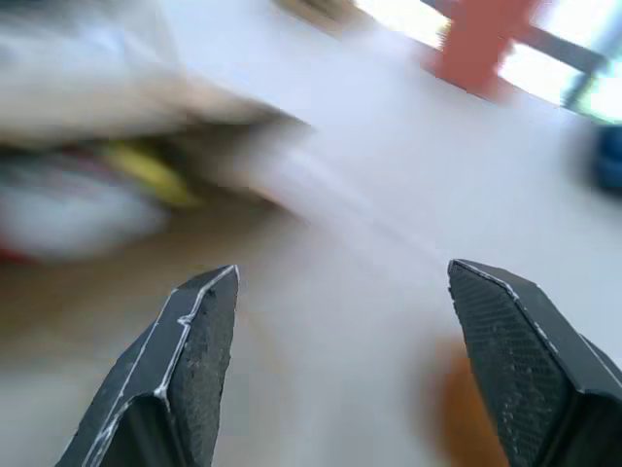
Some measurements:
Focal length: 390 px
depth of point (508, 308)
I need it in millimetres. Roughly is fine. Tell me briefly. Along the camera's viewing axis, point (508, 308) is 73 mm out.
Let me know the depth of point (577, 349). I need it in millimetres. Roughly is fine. Tell me briefly. Seen from the camera, point (577, 349) lies at a depth of 62 mm.
Point (551, 439) — depth (millimetres)? Roughly is fine. Tell me briefly. Measured from the camera, point (551, 439) is 62 mm away.
Is the gap between the camera and point (218, 334) smaller than 40 mm? no
Which one is closer up, point (531, 296) or point (394, 232)? Tell me briefly. Measured from the camera, the closer of point (531, 296) and point (394, 232) is point (531, 296).
